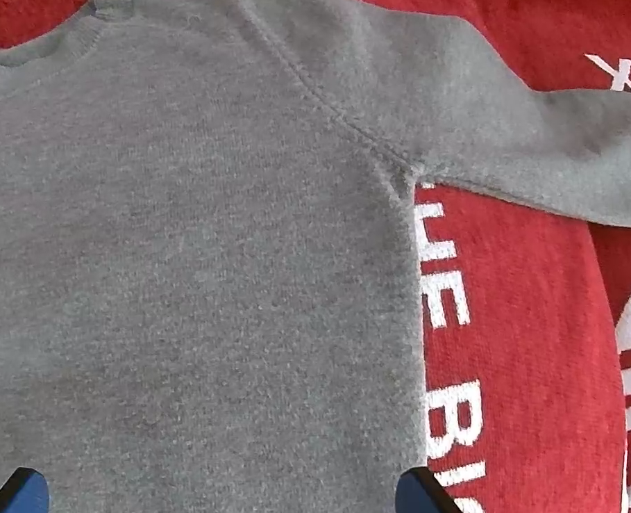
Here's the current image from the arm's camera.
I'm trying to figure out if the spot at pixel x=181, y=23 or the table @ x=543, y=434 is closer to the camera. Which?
Going with the table @ x=543, y=434.

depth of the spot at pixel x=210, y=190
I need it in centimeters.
That's 20.1 cm.

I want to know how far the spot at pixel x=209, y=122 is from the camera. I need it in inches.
It's roughly 8.5 in from the lens.

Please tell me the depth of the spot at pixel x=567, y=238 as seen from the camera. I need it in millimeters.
About 225 mm.

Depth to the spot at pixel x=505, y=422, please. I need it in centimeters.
I'd estimate 18.0 cm.

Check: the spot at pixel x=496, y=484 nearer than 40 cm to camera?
yes

